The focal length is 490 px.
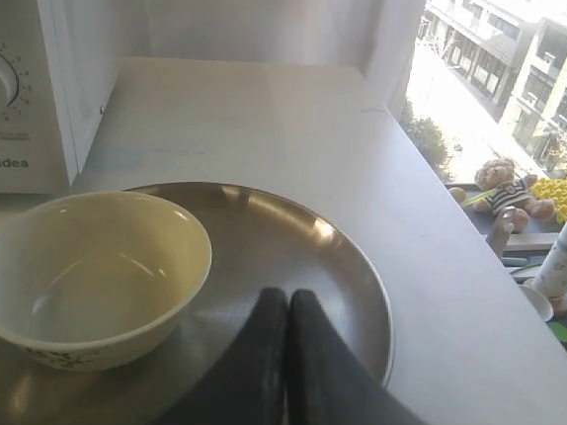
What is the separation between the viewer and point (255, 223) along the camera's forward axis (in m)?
0.34

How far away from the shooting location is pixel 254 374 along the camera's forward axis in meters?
0.08

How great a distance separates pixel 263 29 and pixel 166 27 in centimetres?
13.4

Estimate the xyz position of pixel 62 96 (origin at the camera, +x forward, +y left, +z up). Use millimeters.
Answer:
(334, 151, 79)

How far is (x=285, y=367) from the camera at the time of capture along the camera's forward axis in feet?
0.32

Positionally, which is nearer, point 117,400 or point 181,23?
point 117,400

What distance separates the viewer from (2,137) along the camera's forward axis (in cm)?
32.6

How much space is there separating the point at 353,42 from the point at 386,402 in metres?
0.70

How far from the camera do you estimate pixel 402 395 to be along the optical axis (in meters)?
0.24

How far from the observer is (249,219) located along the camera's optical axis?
0.34m

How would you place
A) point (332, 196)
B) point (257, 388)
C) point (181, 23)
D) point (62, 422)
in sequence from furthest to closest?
point (181, 23), point (332, 196), point (62, 422), point (257, 388)

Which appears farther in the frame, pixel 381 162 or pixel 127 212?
pixel 381 162

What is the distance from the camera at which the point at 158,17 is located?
66.2cm

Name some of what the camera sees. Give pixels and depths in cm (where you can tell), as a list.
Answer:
- bottle [566,252]
- bowl [87,277]
- tray [299,237]: 33.3 cm
- teddy bear [501,193]

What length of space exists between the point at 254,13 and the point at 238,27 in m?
0.03

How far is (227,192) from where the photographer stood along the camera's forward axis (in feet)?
1.17

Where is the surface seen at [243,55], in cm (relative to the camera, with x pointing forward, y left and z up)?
(70.3, 5.8, 22.8)
